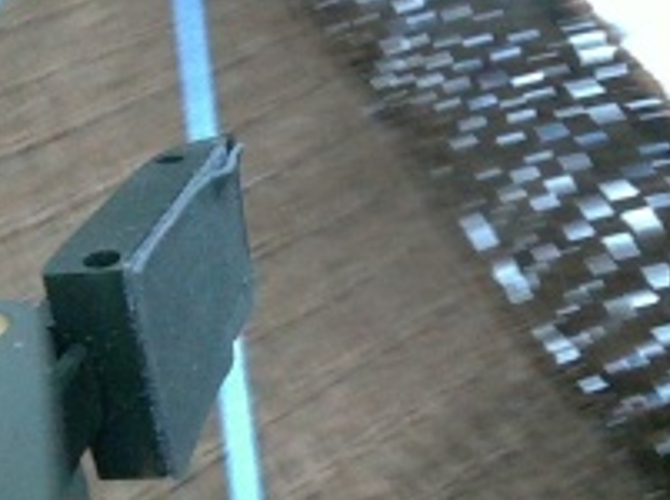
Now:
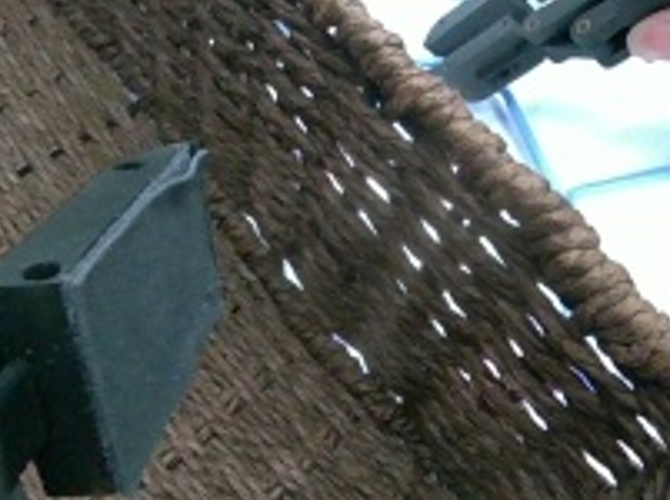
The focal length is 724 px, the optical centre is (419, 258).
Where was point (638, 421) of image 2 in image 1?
out of view
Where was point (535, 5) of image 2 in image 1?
out of view
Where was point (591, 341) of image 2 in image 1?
out of view
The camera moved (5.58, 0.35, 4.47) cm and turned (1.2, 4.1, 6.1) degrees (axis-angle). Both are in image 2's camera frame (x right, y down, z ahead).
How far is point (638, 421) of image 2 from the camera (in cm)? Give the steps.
Same point in image 1: out of view, so can't triangulate
Depth ≈ 13.0 cm
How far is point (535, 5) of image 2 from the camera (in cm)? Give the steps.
Same point in image 1: out of view, so can't triangulate
Depth ≈ 26.5 cm
